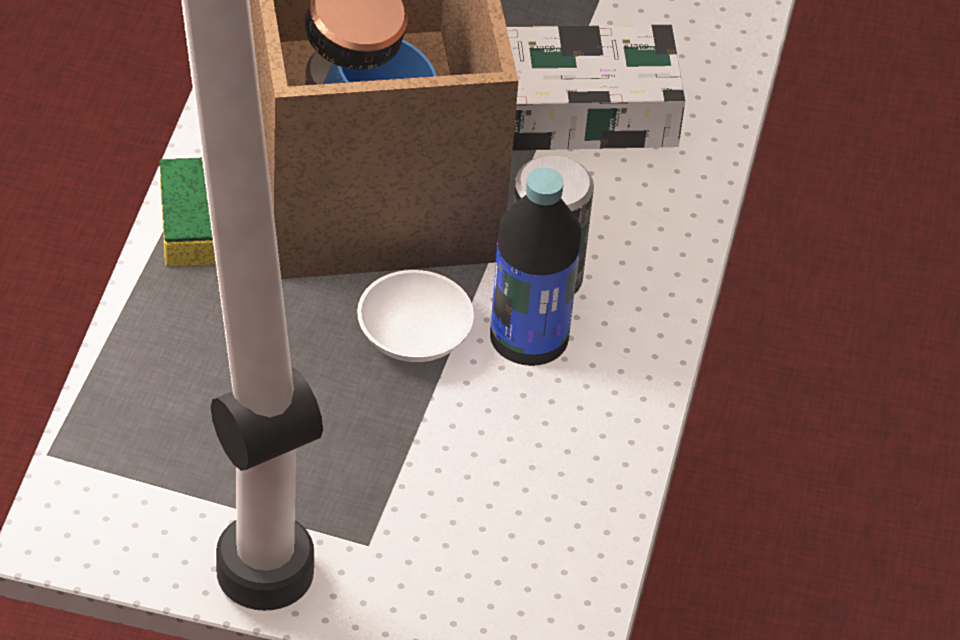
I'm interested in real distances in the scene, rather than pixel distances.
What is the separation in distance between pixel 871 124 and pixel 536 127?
119.3 cm

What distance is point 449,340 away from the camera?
2.754m

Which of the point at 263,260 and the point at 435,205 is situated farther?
the point at 435,205

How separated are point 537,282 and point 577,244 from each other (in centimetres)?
4.5

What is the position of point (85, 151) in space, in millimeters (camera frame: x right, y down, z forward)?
(-473, -202, 3901)

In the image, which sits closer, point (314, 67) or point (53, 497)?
point (53, 497)

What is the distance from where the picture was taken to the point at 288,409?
7.943 ft

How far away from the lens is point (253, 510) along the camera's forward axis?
249.5 cm

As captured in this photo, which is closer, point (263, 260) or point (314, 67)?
point (263, 260)

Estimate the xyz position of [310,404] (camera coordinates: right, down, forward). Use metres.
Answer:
(-0.126, 0.063, 2.428)

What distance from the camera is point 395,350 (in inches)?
108.11

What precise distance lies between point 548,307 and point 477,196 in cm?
12.7

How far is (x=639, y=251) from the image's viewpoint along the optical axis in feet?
9.333

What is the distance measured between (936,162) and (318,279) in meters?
1.368

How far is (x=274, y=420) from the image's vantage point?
241.6 centimetres

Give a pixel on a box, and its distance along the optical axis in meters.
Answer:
(597, 87), 2.890 meters

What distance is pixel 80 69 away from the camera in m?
3.992

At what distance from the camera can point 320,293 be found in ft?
9.155
